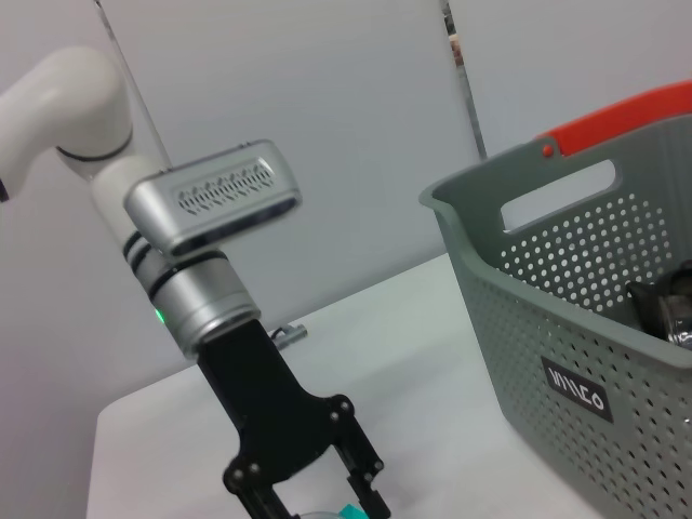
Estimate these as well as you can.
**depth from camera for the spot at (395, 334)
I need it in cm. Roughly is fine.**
Approximately 72 centimeters.

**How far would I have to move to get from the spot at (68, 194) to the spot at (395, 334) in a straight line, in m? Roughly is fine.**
Roughly 0.43 meters in a straight line.

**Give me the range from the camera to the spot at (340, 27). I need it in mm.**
814 millimeters.

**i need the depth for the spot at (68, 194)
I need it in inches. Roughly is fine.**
I'd say 31 inches.

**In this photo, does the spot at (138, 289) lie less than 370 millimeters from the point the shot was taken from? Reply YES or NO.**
NO

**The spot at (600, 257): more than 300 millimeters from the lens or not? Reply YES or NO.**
YES

